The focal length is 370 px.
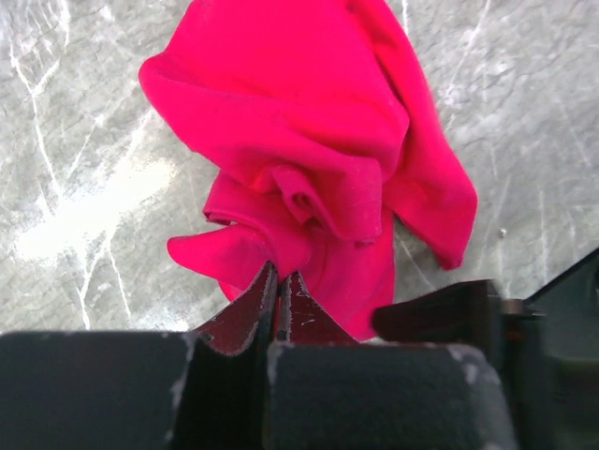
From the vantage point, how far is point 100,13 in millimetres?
257

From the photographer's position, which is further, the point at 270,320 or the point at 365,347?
the point at 270,320

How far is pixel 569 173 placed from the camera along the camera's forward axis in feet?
1.16

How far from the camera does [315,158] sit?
172 mm

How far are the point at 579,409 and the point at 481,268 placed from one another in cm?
19.3

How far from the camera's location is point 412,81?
0.23m

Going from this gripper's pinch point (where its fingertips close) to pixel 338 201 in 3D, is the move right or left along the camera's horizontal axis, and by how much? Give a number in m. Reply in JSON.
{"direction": "right", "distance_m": 0.025}

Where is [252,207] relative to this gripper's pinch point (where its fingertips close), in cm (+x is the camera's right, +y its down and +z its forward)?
(-1.6, -2.7, 2.4)

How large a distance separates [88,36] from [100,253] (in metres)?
0.15

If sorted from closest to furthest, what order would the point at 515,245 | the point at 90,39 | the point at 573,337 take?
the point at 90,39, the point at 515,245, the point at 573,337

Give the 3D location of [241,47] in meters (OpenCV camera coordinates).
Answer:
(-0.032, -0.103, 0.208)

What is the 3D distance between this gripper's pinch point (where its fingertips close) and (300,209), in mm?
33

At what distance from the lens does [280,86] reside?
206 mm

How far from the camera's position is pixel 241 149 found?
0.18 metres

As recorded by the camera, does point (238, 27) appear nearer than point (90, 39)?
Yes

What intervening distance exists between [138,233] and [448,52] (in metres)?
0.30

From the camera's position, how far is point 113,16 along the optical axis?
0.849ft

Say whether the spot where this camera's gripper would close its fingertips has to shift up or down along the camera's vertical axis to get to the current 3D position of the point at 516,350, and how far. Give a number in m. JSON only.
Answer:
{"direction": "down", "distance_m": 0.042}

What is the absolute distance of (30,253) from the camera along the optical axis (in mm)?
260

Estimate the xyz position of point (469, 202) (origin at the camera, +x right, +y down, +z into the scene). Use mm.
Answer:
(135, -19, 287)

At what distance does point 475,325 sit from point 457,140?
7.71 inches

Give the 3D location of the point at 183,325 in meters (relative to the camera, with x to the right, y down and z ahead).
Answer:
(-0.090, 0.077, 0.288)

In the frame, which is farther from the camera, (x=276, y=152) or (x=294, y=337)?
(x=276, y=152)

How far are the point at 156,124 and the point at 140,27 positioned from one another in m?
0.07

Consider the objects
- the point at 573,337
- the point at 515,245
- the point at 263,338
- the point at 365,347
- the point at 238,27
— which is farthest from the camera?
the point at 573,337

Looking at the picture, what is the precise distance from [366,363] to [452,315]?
0.645 ft

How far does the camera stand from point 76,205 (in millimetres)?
264
